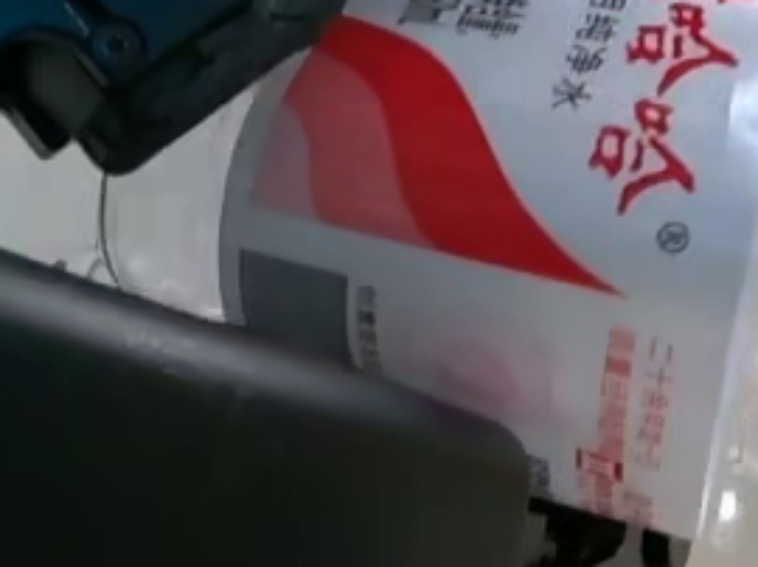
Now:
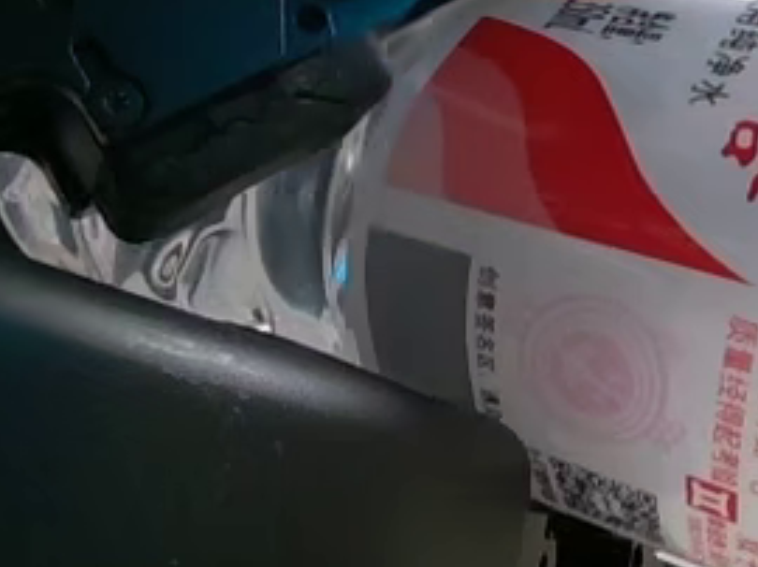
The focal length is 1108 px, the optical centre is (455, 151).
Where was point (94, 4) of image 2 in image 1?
moved
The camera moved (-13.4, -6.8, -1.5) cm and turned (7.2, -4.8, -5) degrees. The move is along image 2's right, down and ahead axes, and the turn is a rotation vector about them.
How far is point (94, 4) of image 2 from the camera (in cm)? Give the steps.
Same point in image 1: it moved, so can't triangulate
Depth by eye ~ 7.5 cm
